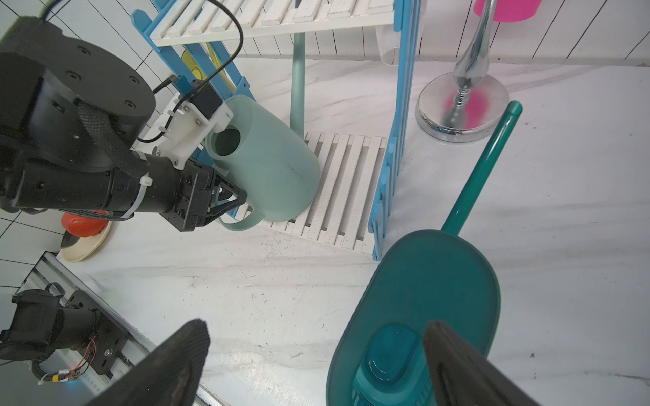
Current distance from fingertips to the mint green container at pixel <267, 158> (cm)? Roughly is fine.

My estimate: 24 centimeters.

